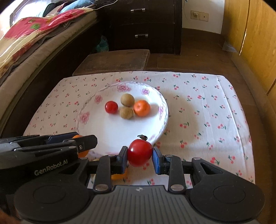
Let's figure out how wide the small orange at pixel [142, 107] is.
3.4 centimeters
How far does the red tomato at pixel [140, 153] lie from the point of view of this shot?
13.2 centimeters
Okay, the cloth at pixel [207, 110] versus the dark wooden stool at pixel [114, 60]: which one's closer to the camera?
the cloth
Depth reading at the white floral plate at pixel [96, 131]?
25.6 centimeters
